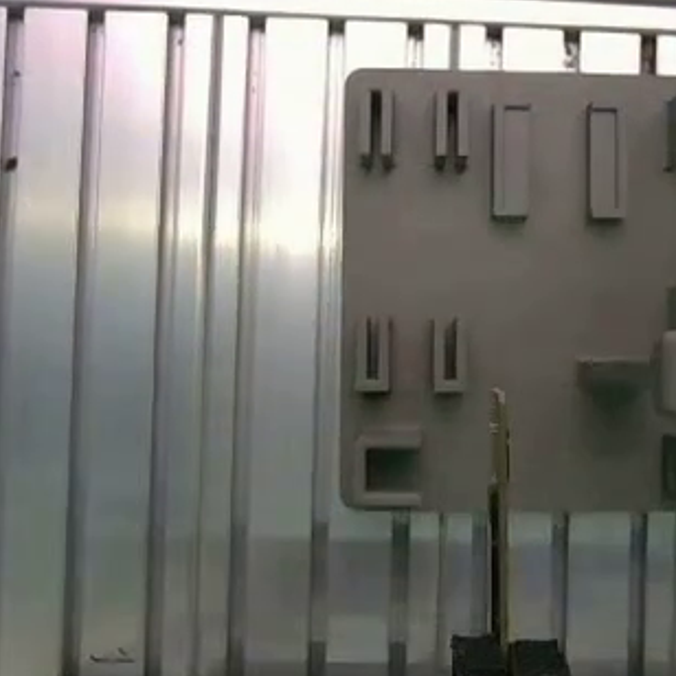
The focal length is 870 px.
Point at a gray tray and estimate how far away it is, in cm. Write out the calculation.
Location: (551, 286)
Edges: (558, 73), (558, 512)
Size in the image = 512 − 73 = 439 px
Real size ≈ 21.8 cm
Distance = focal length × real size ÷ size in the image = 870 × 21.8 ÷ 439 = 43.2 cm
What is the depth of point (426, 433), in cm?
42.6
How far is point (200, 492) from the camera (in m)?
0.426
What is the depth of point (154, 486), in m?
0.425
